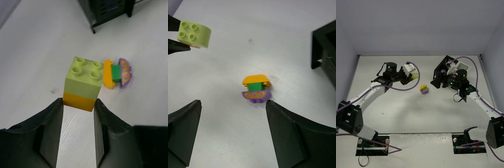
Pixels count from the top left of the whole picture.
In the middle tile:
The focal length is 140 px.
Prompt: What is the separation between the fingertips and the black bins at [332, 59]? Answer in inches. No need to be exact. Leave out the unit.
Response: 6

